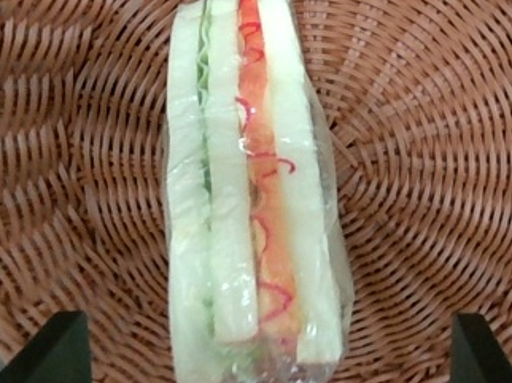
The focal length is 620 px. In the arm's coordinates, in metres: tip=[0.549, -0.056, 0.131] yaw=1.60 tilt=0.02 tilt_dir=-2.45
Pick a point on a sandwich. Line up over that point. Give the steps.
Sandwich: at (248, 213)
Spot straight below the gripper: (277, 307)
Error right in the picture ≈ -0.009 m
Error up in the picture ≈ 0.021 m
Picture right, in the arm's axes = (cos(yaw), sin(yaw)) = (cos(1.60), sin(1.60)) = (-0.029, 1.000)
Picture up, in the arm's axes = (-sin(yaw), cos(yaw)) = (-1.000, -0.029)
Move = error right × picture right + error up × picture up = -0.009 × (-0.029, 1.000) + 0.021 × (-1.000, -0.029) = (-0.021, -0.010) m
Target = tip + move = (0.549, -0.056) + (-0.021, -0.010) = (0.528, -0.066) m
Length of the move = √((-0.021)² + (-0.010)²) = 0.023 m
Lined up already (within 0.02 m)? 0.023 ≥ 0.02, so no
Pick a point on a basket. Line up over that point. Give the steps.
Basket: at (508, 53)
Spot straight below the gripper: (277, 307)
Error right in the picture ≈ 0.093 m
Error up in the picture ≈ 0.065 m
Picture right, in the arm's axes = (cos(yaw), sin(yaw)) = (cos(1.60), sin(1.60)) = (-0.029, 1.000)
Picture up, in the arm's axes = (-sin(yaw), cos(yaw)) = (-1.000, -0.029)
Move = error right × picture right + error up × picture up = 0.093 × (-0.029, 1.000) + 0.065 × (-1.000, -0.029) = (-0.068, 0.091) m
Target = tip + move = (0.549, -0.056) + (-0.068, 0.091) = (0.481, 0.035) m
Length of the move = √((-0.068)² + 0.091²) = 0.114 m
Lined up already (within 0.02 m)? 0.114 ≥ 0.02, so no
